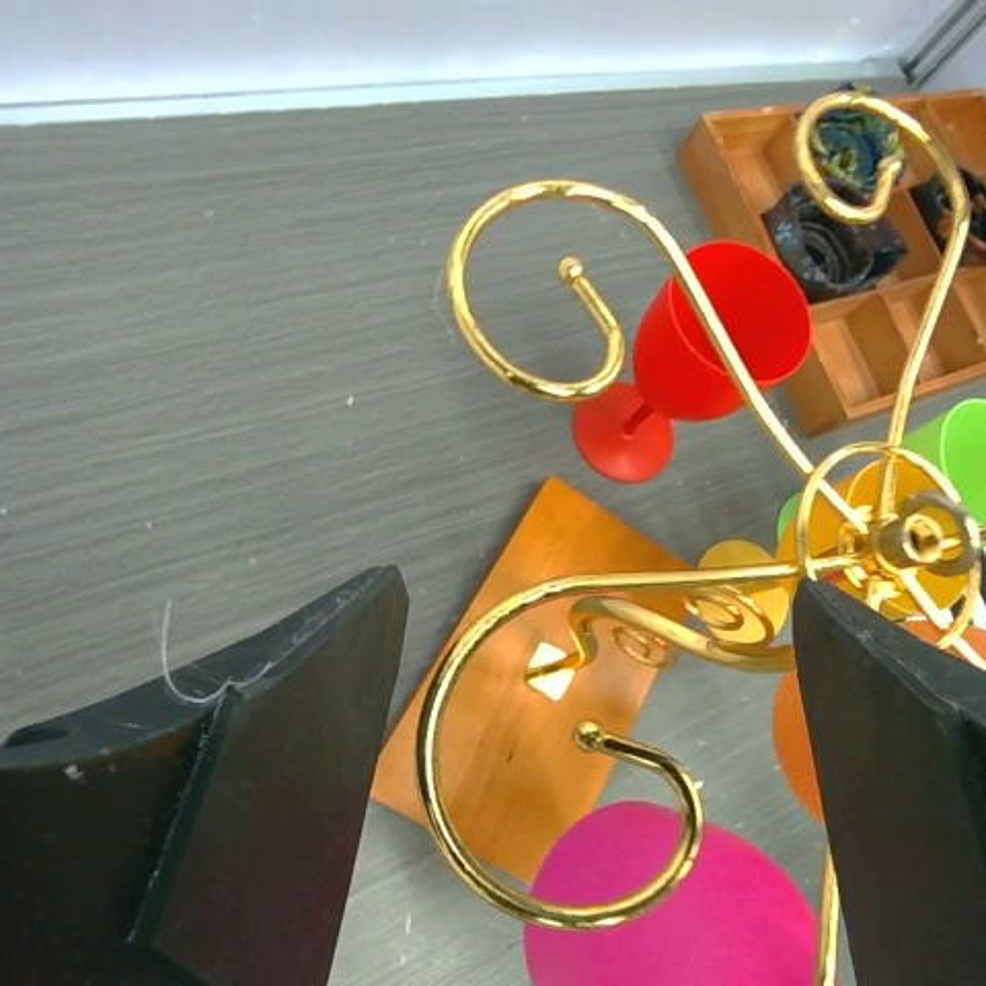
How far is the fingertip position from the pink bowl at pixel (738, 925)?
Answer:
16.9 cm
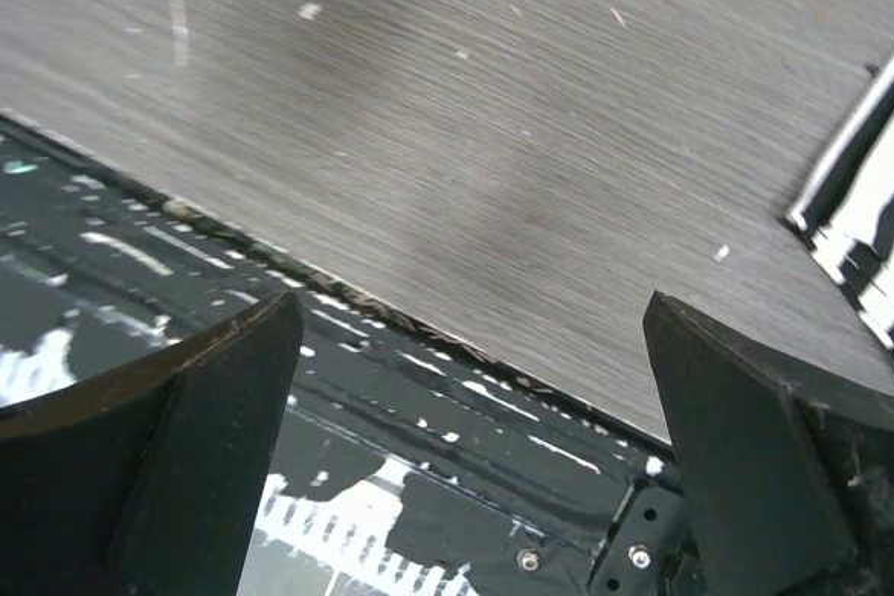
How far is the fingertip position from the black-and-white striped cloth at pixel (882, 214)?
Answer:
21.9 cm
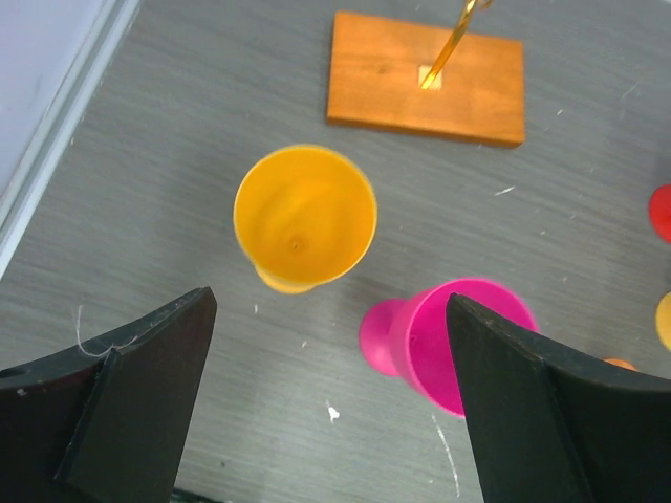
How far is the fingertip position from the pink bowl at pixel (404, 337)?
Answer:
10.5 cm
